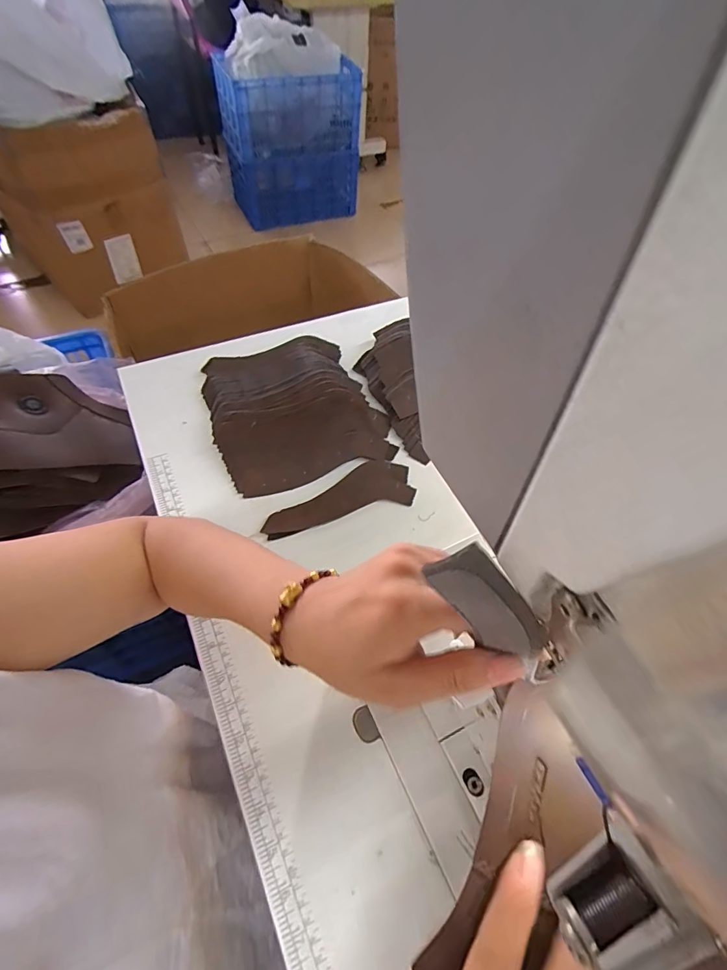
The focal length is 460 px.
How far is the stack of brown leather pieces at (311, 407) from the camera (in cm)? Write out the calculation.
Edge pixels: (223, 462), (384, 414)
Actual size ≈ 20.0 cm
Size in the image = √((384 − 223)² + (462 − 414)²) = 168 px
Depth = focal length × actual size / size in the image = 460 × 20.0 / 168 = 54.8 cm
